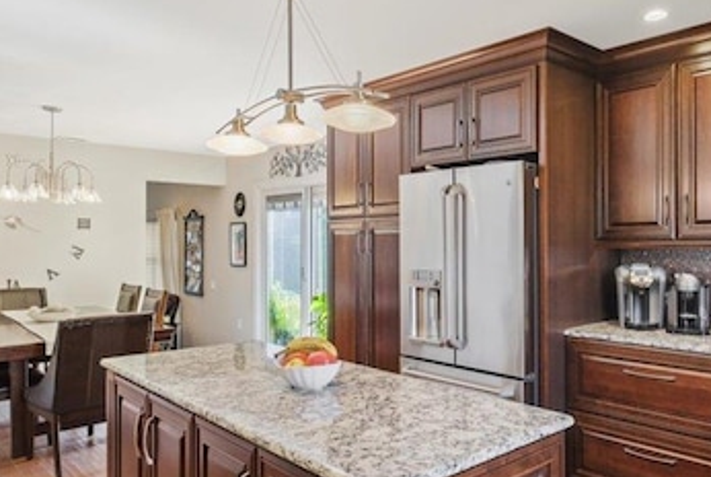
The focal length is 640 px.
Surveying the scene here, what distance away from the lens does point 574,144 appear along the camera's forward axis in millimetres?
3315

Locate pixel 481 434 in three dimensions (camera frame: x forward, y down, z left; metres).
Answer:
(1.67, 0.52, -0.34)

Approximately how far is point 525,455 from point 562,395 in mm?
1682

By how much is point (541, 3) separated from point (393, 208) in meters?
1.57

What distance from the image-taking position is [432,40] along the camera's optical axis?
327cm

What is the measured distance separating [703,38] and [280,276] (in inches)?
189

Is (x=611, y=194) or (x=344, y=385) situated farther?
(x=611, y=194)

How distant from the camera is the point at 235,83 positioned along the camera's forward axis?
14.0 feet

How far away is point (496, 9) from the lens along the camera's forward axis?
285 cm

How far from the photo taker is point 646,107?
3.27 metres

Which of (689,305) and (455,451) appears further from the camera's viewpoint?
(689,305)

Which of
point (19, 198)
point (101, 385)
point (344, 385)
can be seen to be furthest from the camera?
point (19, 198)

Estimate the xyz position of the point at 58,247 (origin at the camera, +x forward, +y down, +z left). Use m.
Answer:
(6.72, 0.09, 2.89)

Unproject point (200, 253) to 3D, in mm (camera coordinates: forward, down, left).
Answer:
(8230, 185, 1877)

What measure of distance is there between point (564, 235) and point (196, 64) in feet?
7.65

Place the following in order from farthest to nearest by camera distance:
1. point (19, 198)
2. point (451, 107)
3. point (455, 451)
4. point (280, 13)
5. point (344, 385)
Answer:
1. point (19, 198)
2. point (451, 107)
3. point (280, 13)
4. point (344, 385)
5. point (455, 451)

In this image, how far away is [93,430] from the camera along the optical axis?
4.78 m

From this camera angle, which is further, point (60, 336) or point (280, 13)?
point (60, 336)

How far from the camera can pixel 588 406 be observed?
319cm

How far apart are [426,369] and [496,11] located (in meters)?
1.90

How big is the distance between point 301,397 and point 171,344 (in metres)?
5.88

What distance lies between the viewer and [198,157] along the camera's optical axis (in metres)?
7.67

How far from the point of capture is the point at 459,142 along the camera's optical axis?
356cm
